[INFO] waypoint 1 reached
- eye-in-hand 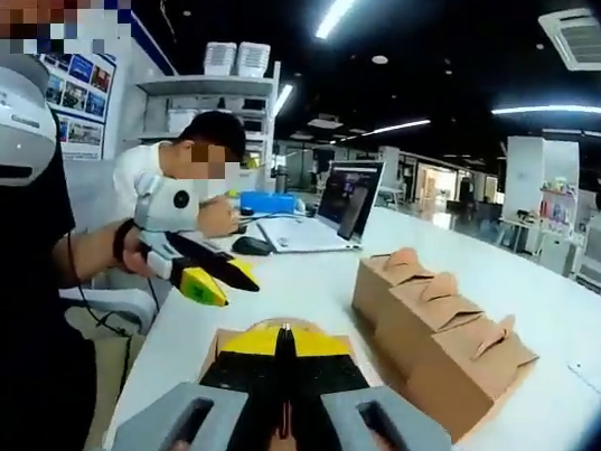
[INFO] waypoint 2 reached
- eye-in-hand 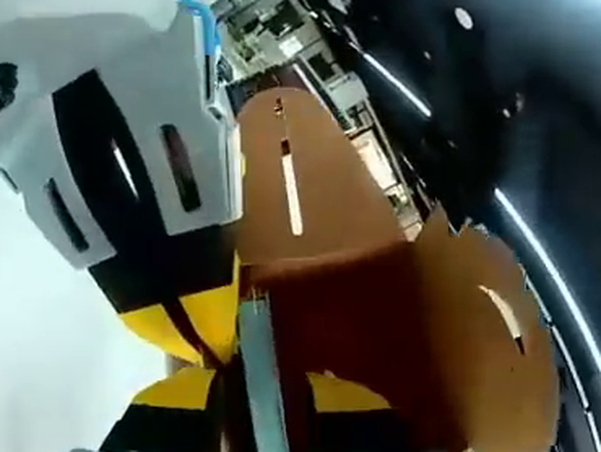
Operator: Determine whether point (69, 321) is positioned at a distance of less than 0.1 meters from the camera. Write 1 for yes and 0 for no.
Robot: 0
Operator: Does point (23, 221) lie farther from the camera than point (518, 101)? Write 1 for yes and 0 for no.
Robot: 0
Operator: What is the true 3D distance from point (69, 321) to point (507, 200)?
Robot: 4.508 meters
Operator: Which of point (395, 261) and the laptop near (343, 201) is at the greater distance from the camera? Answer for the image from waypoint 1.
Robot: The laptop near (343, 201)
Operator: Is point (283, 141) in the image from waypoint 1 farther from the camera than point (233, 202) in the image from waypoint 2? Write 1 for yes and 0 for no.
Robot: 1
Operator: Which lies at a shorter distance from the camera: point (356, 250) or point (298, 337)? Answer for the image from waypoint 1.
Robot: Point (298, 337)
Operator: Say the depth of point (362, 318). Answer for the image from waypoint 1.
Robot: 0.333 meters
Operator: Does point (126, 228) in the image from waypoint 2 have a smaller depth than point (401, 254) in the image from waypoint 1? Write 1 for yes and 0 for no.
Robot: 1
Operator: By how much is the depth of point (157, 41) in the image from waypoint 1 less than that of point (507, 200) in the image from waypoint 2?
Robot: 1.896 meters
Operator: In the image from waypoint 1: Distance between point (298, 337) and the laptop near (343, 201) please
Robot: 0.702 meters
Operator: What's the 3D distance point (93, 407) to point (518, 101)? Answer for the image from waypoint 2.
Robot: 3.403 meters
